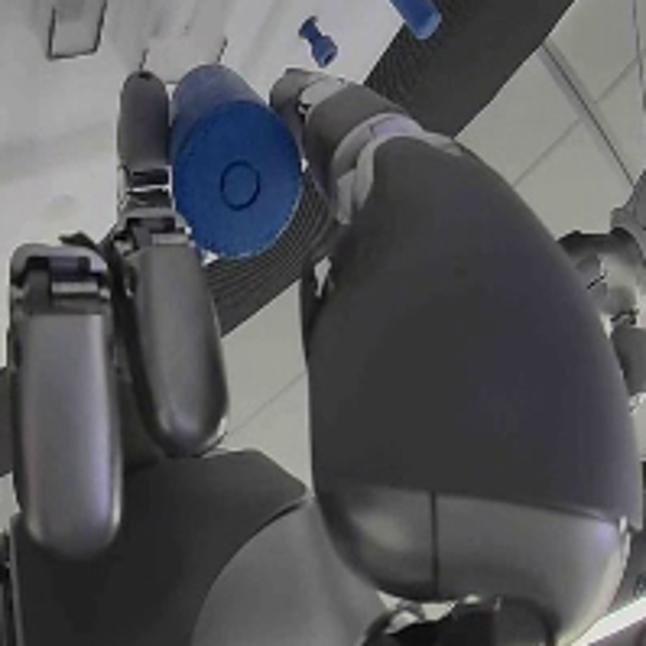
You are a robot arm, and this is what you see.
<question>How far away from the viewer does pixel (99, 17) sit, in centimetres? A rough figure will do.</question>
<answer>Pixel (99, 17) appears at a camera distance of 11 cm.</answer>
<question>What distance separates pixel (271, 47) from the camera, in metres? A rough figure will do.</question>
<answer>Pixel (271, 47) lies at roughly 0.20 m from the camera.</answer>
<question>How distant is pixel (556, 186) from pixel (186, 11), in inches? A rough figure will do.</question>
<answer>In the real scene, pixel (186, 11) and pixel (556, 186) are separated by 55 in, point to point.</answer>
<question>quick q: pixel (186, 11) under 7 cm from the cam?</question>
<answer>No</answer>
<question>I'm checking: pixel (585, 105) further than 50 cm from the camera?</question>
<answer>Yes</answer>
